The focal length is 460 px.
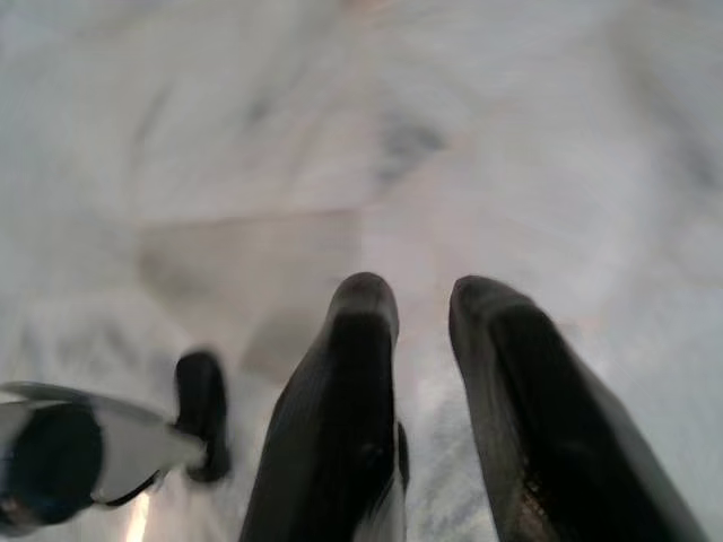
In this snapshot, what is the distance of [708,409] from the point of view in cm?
56.7

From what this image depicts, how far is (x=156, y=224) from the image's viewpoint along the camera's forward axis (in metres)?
0.739

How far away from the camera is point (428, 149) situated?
628mm

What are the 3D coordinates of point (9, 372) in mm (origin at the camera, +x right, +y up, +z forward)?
(-605, -187, 782)

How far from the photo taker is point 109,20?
0.761 meters

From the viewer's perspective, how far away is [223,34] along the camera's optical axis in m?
0.724

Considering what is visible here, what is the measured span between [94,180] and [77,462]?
58.5cm

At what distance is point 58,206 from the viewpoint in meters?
0.779

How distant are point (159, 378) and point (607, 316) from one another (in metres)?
0.659

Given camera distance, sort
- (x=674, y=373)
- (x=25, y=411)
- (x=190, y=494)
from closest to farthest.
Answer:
(x=25, y=411) < (x=674, y=373) < (x=190, y=494)

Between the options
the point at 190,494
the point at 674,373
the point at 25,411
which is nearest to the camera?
the point at 25,411

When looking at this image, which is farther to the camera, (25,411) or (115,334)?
(115,334)

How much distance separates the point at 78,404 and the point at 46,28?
2.383 feet

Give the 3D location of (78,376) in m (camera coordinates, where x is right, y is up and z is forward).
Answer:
(-0.466, -0.186, 0.749)

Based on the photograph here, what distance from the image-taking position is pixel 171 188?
2.418ft

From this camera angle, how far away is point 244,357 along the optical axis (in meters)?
0.686

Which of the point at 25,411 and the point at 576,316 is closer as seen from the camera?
the point at 25,411

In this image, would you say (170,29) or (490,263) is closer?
(490,263)

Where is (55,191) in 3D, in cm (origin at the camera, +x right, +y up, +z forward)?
(-52.4, 12.6, 78.1)

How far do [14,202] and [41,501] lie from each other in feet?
2.311

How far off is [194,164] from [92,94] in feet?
0.761

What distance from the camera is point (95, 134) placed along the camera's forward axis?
76.7 cm

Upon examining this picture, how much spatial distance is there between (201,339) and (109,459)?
1.135ft
